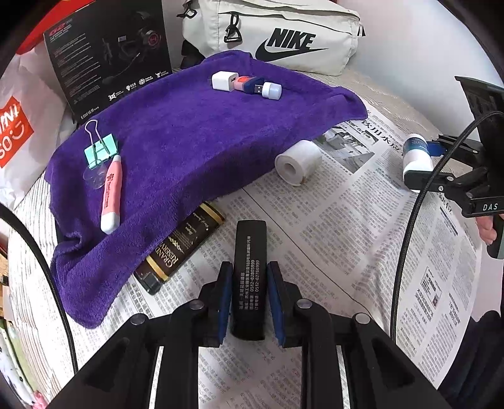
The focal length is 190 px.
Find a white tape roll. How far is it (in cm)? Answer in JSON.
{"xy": [294, 165], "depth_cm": 14.1}
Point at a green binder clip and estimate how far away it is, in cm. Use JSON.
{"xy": [100, 151], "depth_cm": 16.2}
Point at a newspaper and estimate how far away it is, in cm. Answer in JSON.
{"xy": [336, 229], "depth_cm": 14.0}
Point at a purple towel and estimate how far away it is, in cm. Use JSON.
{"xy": [191, 142], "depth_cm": 17.7}
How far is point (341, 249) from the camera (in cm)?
13.1
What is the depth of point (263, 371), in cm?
9.1
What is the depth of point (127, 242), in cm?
10.3
